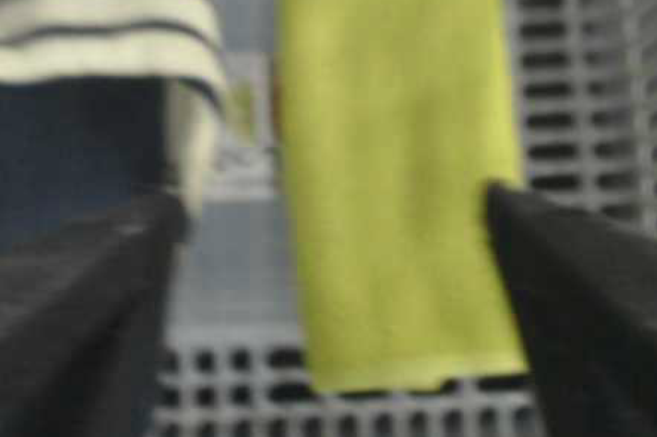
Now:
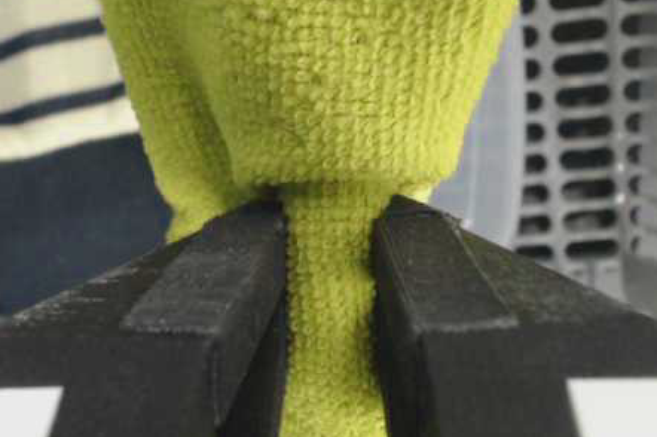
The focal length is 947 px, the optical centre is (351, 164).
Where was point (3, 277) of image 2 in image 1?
out of view
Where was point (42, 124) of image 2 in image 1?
[39, 51]
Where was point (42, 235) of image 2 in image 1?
[12, 167]
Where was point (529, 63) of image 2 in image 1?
hidden
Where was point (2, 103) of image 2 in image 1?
[3, 30]
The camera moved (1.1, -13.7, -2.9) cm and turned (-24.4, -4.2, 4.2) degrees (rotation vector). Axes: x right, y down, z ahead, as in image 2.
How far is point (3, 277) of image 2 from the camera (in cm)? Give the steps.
Same point in image 1: out of view, so can't triangulate
Depth by eye ≈ 30.8 cm
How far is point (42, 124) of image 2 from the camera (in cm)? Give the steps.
Same point in image 1: (39, 51)
Lens distortion: small
Corrected for the turn = (39, 51) rotated by (24.4, 4.2, -4.2) degrees = (50, -375)
Disparity in y = -375 - 124 = -499 px
Pixels from centre = -375 - 164 = -539 px
Depth = (focal length · move down - pixels from centre · move ahead) / disparity = (947 · (-13.7) - (-539) · (-2.9)) / (-499) = (-12973.9 - 1563.1) / (-499) = -14537 / (-499) = 29.1 cm
